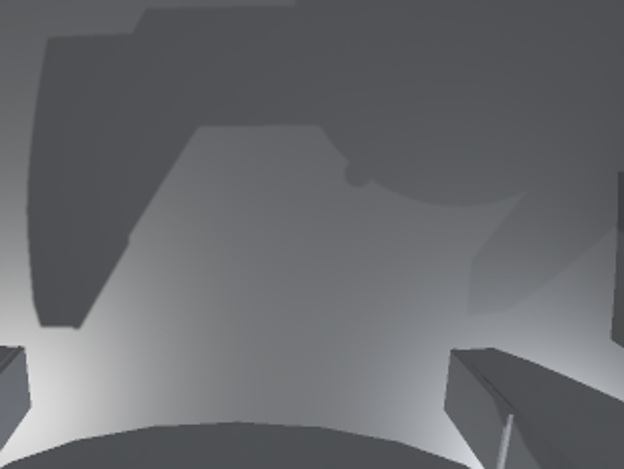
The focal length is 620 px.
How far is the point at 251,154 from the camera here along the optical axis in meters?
0.124

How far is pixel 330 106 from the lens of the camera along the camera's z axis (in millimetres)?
124

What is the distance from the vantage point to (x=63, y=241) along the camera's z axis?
122 millimetres

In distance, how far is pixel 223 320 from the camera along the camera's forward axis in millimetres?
130

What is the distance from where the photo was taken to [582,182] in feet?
0.448

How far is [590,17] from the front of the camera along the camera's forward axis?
0.128m

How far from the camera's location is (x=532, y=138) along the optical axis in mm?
132

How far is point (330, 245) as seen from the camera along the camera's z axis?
130mm

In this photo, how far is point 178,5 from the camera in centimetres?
11.5
